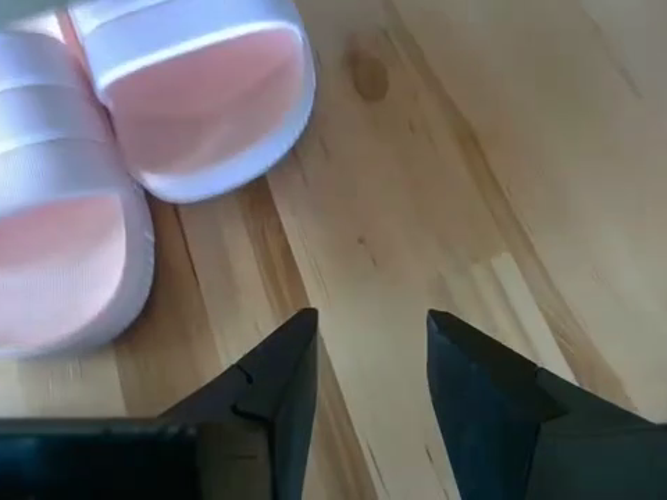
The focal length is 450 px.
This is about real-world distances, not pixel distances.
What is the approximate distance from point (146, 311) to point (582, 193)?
20.4 centimetres

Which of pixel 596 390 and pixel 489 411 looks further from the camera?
pixel 596 390

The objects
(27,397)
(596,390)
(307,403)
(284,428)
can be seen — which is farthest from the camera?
(27,397)

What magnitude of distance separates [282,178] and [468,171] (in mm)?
88

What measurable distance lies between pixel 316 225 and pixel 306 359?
0.129 metres

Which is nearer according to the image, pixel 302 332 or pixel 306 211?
pixel 302 332

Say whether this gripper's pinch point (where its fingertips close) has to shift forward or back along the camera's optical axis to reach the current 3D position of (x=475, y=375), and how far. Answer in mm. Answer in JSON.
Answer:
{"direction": "back", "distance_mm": 35}

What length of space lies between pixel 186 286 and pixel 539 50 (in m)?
0.209

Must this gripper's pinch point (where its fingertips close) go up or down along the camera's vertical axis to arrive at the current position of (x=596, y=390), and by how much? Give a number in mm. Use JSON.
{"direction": "down", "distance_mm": 36}

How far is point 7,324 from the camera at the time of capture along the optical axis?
178mm

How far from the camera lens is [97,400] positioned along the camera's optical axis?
0.194 metres

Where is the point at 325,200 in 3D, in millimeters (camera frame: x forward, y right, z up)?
(212, -4, 23)

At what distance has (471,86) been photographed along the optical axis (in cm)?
22.4

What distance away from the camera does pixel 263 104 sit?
196 millimetres

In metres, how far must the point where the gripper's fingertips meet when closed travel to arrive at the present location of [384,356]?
0.082

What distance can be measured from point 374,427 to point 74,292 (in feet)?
0.441

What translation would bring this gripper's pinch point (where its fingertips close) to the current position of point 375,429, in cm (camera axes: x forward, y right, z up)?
(6.9, 0.6, -5.2)

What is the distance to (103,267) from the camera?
0.187 metres

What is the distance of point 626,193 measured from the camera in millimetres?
198

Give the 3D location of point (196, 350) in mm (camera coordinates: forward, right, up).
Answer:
(196, -60, -44)

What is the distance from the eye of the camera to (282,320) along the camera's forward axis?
0.645 ft

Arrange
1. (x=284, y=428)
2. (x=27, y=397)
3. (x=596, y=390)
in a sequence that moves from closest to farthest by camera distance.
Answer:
1. (x=284, y=428)
2. (x=596, y=390)
3. (x=27, y=397)

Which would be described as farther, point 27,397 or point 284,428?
point 27,397

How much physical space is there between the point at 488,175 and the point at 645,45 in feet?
0.357

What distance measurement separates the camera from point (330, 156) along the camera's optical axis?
0.719 feet

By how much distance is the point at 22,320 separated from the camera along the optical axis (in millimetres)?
179

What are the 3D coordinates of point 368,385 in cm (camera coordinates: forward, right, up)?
(18.4, 1.5, -5.6)
